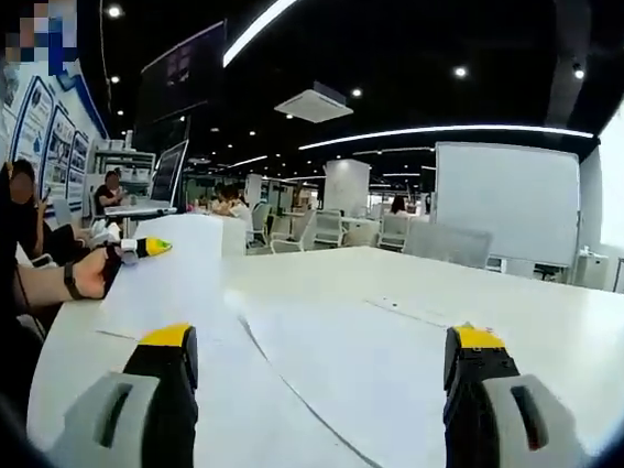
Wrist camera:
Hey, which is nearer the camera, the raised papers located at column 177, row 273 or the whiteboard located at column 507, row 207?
The raised papers.
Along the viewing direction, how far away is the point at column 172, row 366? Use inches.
2.6 inches.
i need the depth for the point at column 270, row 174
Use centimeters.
509.4 centimeters.
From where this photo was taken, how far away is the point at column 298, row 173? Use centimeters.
518.8 centimeters.
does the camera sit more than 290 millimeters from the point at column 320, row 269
Yes.
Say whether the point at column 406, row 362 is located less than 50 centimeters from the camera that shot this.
Yes.
